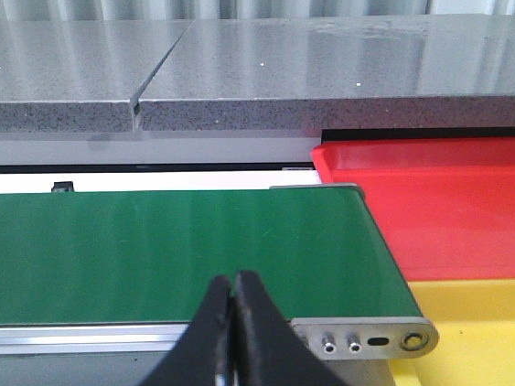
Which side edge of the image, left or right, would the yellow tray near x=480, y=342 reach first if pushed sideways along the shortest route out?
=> right
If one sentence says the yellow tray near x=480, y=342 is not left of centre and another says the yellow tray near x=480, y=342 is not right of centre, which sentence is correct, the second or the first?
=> the first
